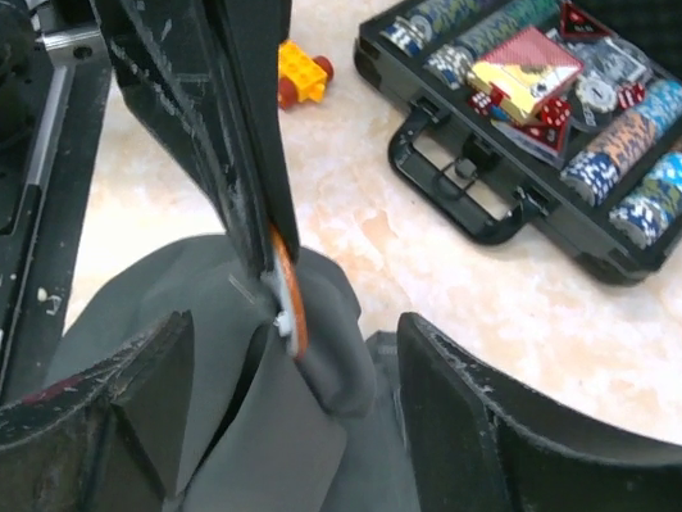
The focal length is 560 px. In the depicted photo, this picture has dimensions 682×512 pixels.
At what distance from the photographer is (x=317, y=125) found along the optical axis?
51.8 cm

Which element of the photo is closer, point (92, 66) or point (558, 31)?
point (92, 66)

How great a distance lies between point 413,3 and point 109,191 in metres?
0.34

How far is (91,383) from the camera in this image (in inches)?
3.63

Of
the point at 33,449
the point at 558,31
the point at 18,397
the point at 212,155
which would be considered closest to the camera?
the point at 33,449

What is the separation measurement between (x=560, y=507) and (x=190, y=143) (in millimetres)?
141

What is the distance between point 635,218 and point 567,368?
0.430 ft

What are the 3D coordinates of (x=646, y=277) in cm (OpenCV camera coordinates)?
(24.7, 1.8, 46.3)

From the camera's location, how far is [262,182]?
144 mm

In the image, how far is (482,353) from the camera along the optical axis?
44.7 centimetres

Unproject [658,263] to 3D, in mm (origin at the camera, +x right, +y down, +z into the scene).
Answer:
(251, 6, 453)

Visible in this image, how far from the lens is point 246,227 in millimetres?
146

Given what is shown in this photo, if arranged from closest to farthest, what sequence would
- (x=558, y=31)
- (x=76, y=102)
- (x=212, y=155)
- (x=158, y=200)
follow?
(x=212, y=155)
(x=158, y=200)
(x=76, y=102)
(x=558, y=31)

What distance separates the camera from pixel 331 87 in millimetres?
542

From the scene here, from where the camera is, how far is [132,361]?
0.10 m

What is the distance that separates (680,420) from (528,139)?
0.26m

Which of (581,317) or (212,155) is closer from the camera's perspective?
(212,155)

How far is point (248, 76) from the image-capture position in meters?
0.13

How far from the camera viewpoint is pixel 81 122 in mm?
473

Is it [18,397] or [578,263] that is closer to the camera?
[18,397]

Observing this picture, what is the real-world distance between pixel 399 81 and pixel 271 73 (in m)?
0.40

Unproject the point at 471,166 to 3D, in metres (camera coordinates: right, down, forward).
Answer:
(0.113, -0.079, 0.493)

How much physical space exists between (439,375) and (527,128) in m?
0.44
